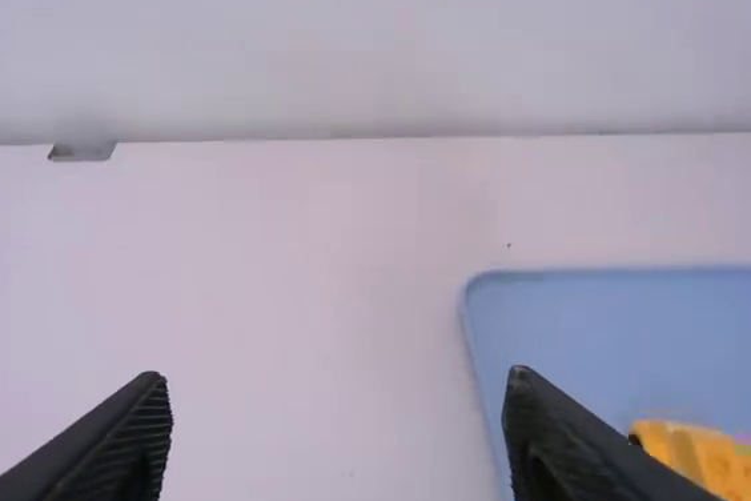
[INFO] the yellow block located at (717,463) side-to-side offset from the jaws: 7 in right.
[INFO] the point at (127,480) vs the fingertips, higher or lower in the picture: Lower.
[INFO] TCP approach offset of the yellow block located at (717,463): 4 in.
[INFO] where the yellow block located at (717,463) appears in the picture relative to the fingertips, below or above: Below.
